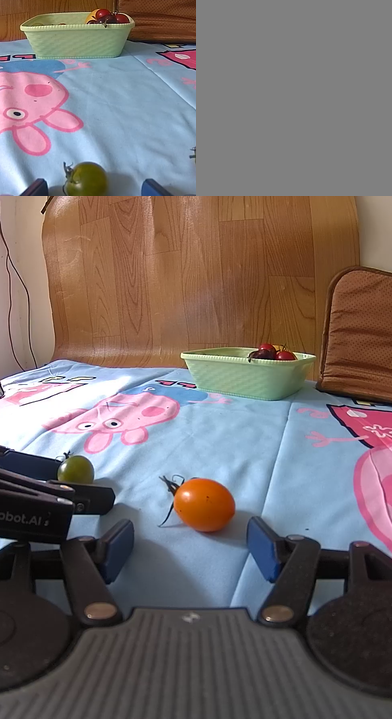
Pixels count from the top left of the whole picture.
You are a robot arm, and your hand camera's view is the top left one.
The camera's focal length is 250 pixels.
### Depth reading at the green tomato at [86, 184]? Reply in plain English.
It's 14.0 centimeters away.

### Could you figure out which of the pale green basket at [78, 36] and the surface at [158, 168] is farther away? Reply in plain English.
It's the pale green basket at [78, 36].

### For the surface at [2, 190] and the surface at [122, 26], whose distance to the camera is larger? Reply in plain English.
My answer is the surface at [122, 26].

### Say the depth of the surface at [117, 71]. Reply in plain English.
Looks like 33.0 centimeters.

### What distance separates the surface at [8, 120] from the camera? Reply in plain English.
I'd say 22.3 centimeters.

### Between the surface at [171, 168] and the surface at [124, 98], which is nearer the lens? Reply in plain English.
The surface at [171, 168] is nearer the lens.

